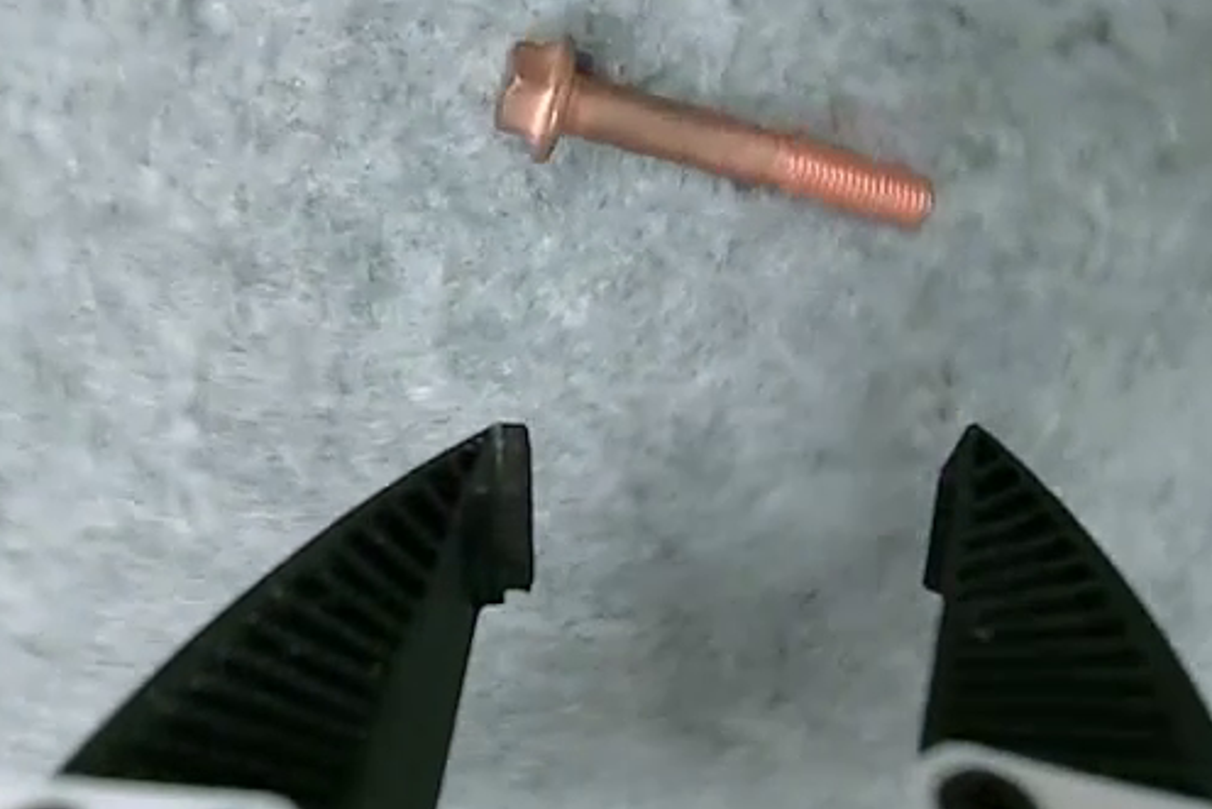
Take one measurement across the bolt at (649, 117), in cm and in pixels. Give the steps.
Real span ≈ 6.9 cm
Endpoints: (500, 90), (908, 166)
Span in the image = √((908 − 500)² + (166 − 90)²) = 415 px
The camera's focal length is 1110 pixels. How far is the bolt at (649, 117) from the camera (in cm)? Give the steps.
Depth = focal length × real span ÷ span in the image = 1110 × 6.9 ÷ 415 = 18.5 cm
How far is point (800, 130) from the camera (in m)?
0.188
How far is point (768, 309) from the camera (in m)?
0.200
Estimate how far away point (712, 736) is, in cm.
23.5
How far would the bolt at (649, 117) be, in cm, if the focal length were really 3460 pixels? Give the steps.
Depth = focal length × real span ÷ span in the image = 3460 × 6.9 ÷ 415 = 57.5 cm
